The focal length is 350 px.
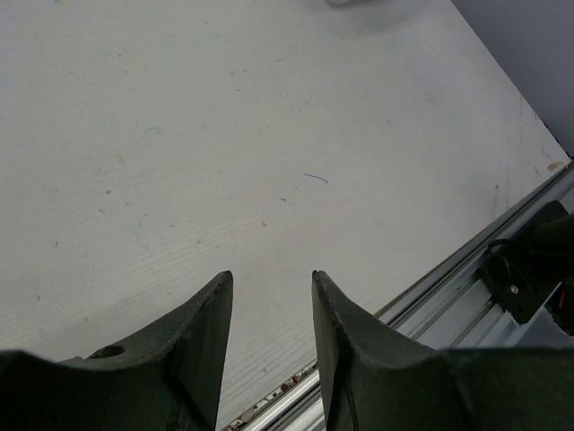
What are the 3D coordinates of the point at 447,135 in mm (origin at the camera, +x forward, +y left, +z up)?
(441, -195, 105)

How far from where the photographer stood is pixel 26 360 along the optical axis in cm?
3.4

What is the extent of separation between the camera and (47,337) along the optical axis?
21.4 cm

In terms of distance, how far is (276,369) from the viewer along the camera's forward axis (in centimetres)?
25.9

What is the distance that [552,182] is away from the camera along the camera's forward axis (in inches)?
19.45

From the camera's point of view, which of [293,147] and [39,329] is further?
[293,147]

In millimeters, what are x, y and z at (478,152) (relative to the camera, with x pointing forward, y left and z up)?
(453, -242, 86)

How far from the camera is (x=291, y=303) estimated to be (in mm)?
283

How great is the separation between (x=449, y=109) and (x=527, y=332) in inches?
11.28

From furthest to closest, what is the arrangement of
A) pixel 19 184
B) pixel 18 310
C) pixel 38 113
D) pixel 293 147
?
pixel 293 147, pixel 38 113, pixel 19 184, pixel 18 310

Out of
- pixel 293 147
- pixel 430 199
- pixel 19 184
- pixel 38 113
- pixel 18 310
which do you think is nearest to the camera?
pixel 18 310

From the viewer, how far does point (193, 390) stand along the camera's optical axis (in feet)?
0.26

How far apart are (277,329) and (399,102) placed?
31.1 cm

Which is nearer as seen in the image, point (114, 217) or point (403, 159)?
point (114, 217)

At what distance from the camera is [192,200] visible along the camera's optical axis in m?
0.28

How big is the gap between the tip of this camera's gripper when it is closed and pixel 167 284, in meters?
0.14

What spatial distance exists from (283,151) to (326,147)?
0.05 m

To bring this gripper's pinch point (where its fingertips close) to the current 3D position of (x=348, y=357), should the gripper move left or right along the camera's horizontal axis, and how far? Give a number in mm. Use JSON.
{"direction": "right", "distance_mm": 19}

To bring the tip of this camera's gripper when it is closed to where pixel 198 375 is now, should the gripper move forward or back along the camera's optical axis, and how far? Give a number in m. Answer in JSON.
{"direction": "back", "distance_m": 0.064}

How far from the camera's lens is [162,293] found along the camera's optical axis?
249mm

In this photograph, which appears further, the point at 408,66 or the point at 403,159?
the point at 408,66

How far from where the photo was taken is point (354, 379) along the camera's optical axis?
60mm

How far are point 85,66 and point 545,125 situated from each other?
673mm

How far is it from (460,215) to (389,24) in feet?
0.94

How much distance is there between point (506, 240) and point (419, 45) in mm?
295

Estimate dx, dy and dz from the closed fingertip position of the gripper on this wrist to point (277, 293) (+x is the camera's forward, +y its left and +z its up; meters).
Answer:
(0.133, 0.004, -0.036)

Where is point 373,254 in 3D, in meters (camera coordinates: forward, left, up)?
(0.331, -0.076, -0.034)
